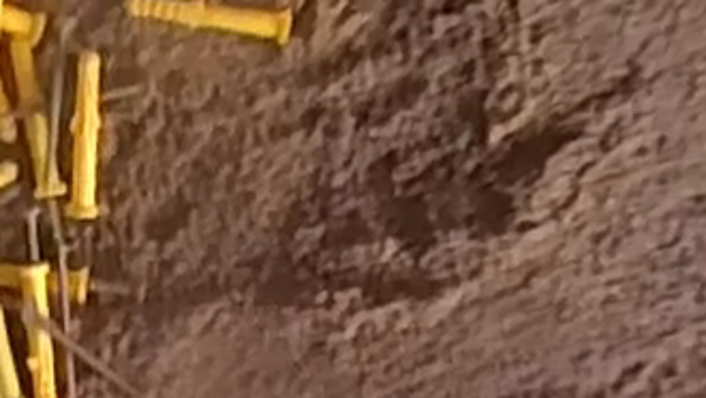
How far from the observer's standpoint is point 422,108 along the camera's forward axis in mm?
550

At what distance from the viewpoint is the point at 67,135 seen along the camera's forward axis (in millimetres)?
533

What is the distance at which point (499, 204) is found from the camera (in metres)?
0.550

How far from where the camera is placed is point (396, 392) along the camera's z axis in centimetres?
55.2

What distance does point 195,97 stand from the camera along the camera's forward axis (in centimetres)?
54.2

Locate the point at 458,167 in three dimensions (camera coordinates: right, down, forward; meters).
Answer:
(0.036, -0.011, 0.551)

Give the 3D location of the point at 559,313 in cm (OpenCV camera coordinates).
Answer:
(7.0, 3.9, 55.2)

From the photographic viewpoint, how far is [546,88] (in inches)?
21.63

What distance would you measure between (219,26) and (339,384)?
12.9 cm

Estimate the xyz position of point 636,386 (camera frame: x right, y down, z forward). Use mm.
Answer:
(96, 63, 557)

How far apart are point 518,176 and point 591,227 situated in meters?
0.031

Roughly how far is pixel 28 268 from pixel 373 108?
5.14 inches

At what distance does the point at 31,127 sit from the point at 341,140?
0.107m

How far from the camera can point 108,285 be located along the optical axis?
0.538 meters

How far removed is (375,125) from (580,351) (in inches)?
4.11

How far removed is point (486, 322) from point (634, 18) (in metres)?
0.116

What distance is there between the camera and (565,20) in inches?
21.63

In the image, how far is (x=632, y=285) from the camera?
555 mm
